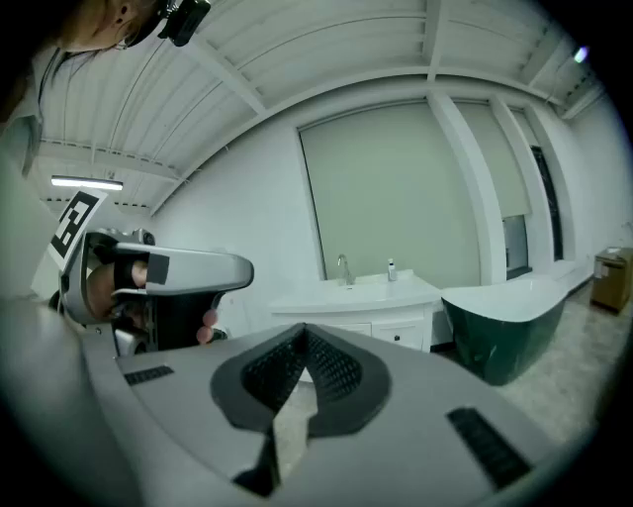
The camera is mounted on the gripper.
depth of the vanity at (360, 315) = 71.7 centimetres
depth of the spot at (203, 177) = 178.0 centimetres
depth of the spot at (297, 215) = 129.1 centimetres
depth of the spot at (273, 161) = 134.9 centimetres
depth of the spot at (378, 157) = 115.1 centimetres
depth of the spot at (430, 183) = 101.3 centimetres
